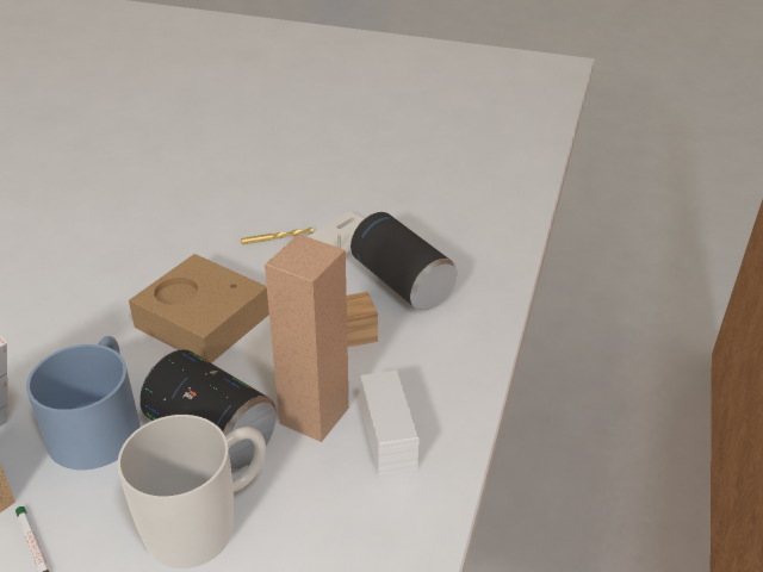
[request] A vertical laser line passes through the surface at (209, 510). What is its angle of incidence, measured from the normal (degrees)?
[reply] 89
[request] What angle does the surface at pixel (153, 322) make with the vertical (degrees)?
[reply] 0
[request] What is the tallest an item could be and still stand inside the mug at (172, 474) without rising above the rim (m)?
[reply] 0.09
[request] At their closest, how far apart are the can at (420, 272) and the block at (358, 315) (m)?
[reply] 0.04
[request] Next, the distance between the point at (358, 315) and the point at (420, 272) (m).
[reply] 0.08
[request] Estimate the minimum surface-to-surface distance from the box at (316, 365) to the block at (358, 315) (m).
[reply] 0.07
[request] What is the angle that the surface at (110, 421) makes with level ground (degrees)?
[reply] 90
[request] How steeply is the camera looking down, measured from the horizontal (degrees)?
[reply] 39
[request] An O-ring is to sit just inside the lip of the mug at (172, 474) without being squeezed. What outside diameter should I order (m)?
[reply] 0.08
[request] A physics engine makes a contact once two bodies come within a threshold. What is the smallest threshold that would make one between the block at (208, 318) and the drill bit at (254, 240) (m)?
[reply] 0.08
